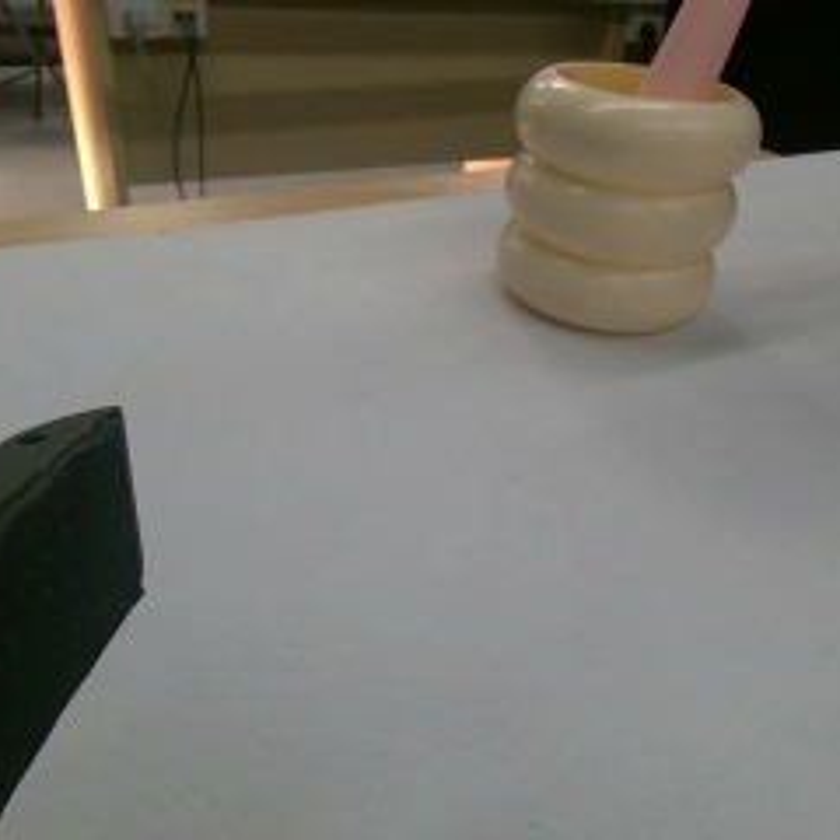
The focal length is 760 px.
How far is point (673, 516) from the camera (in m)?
0.243
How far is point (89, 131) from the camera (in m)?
1.586
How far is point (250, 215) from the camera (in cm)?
46.7
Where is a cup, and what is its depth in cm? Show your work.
Location: (624, 204)
Endpoints: (591, 325), (643, 100)
Size in pixels = √((643 - 591)² + (325 - 100)²) = 231 px
True size ≈ 9.2 cm
Distance from the camera = focal length × true size / size in pixels = 760 × 9.2 / 231 = 30.3 cm
